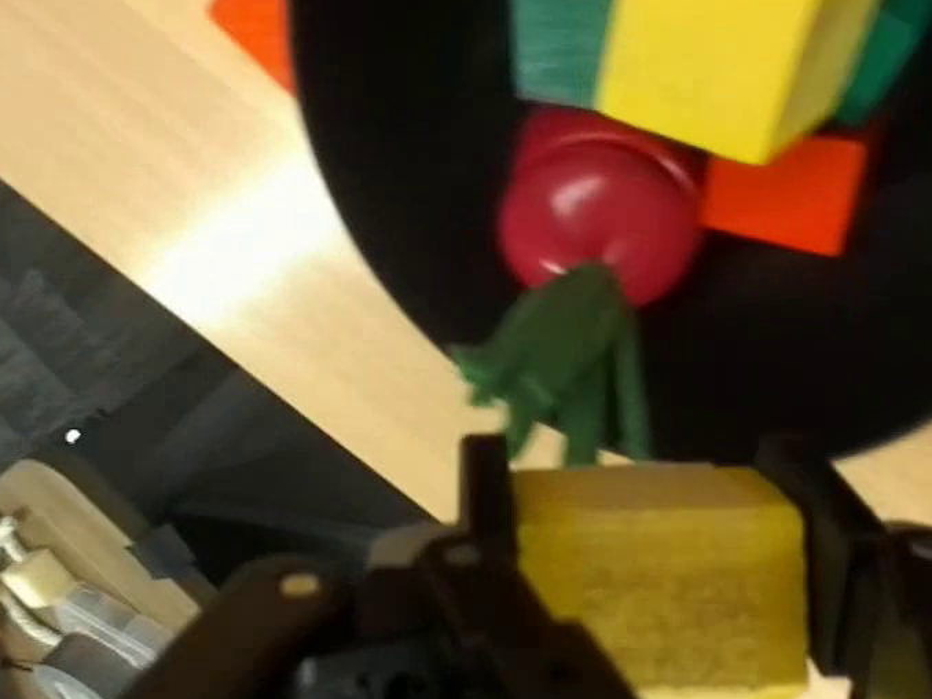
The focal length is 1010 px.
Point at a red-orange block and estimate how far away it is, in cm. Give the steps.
Location: (781, 204)
Edge pixels: (706, 169), (857, 201)
Apparent size = √((857 - 706)² + (201 - 169)²) = 154 px
Real size ≈ 3.4 cm
Depth = focal length · real size / apparent size = 1010 · 3.4 / 154 = 22.3 cm
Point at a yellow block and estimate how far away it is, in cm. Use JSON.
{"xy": [731, 36], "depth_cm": 17.7}
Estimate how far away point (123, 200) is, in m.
0.394
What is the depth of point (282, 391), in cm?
42.7
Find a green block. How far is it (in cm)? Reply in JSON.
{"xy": [561, 11], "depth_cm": 22.9}
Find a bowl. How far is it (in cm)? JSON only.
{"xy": [824, 348], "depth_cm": 23.1}
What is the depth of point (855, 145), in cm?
21.6
